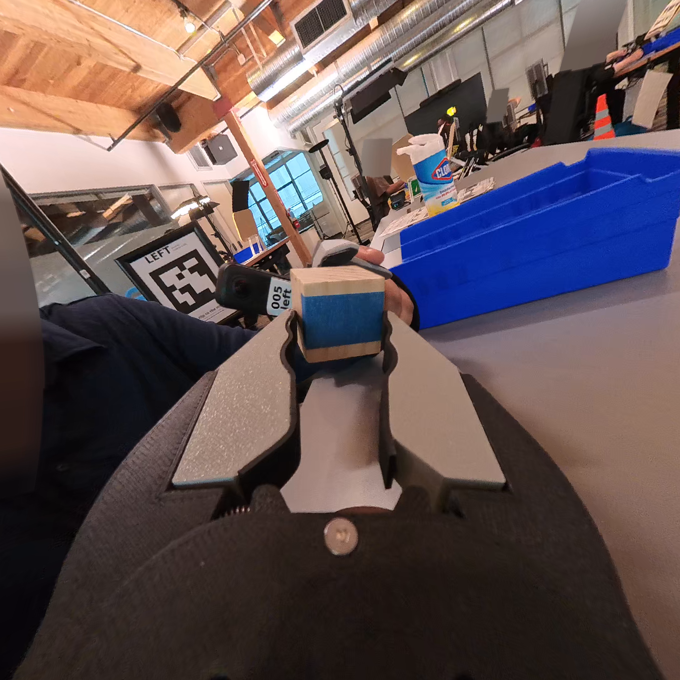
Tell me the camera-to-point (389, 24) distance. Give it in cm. It's about 415.8 centimeters away.
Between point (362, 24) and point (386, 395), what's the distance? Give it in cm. It's about 516.4 centimeters.
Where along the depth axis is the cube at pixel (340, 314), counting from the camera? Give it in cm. Somewhere near 13.0 centimeters.
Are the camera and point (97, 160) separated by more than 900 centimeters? No
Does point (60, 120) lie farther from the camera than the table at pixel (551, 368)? Yes
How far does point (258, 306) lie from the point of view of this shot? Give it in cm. I'd say 29.2 centimeters.
